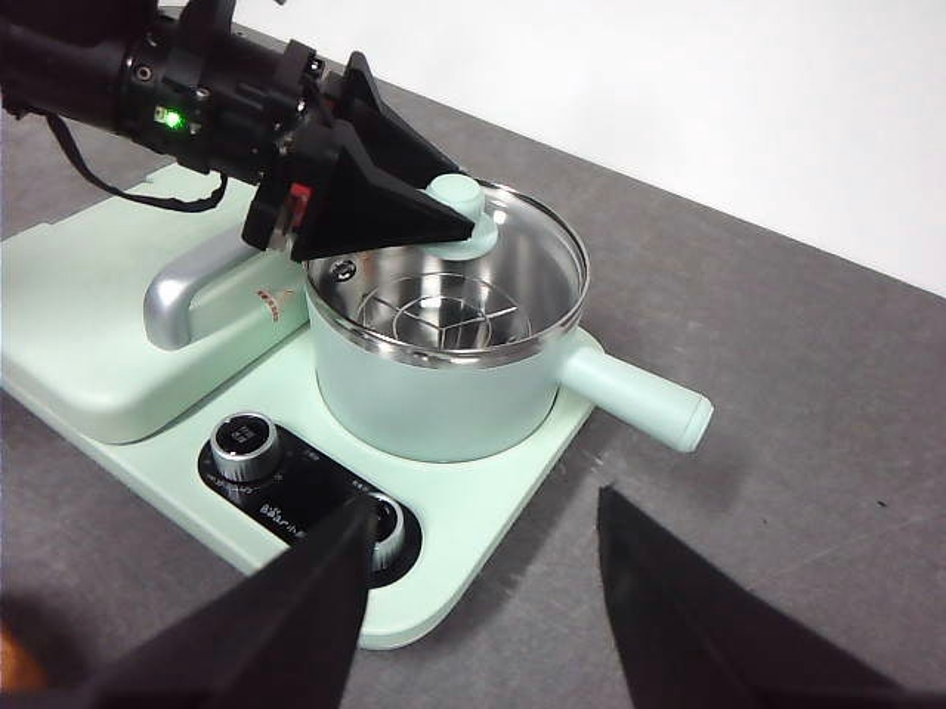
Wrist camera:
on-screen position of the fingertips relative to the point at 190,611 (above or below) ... above
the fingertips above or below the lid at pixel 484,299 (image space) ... below
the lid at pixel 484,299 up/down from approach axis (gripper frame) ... down 4 cm
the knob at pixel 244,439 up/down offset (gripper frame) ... down 10 cm
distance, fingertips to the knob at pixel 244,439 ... 26 cm
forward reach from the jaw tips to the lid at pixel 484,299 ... 28 cm
